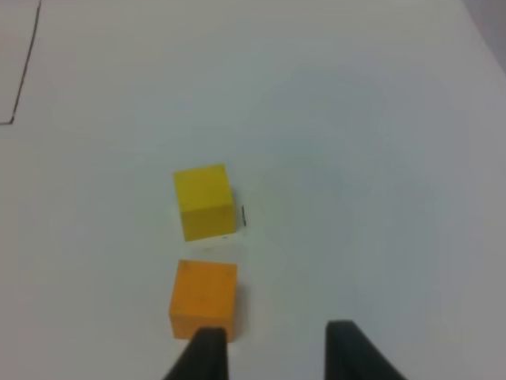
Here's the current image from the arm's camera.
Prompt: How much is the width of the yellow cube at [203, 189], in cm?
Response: That'd be about 4 cm.

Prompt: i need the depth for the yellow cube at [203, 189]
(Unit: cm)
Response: Looks like 42 cm.

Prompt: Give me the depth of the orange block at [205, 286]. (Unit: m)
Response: About 0.37 m from the camera.

